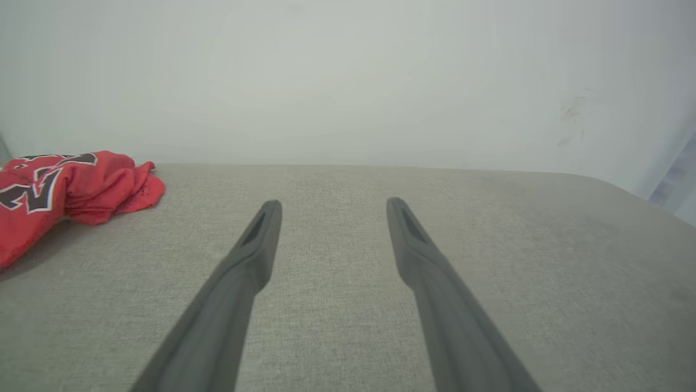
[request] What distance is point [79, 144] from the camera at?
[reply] Roughly 56.5 centimeters.
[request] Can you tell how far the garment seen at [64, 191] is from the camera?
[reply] Roughly 23.8 centimeters.
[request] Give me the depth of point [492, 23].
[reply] Roughly 56.8 centimeters.
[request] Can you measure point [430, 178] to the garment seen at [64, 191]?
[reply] Roughly 46.1 centimeters.
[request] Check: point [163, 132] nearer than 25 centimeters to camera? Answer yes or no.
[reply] No.
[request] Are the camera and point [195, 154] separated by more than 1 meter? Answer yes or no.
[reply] No.
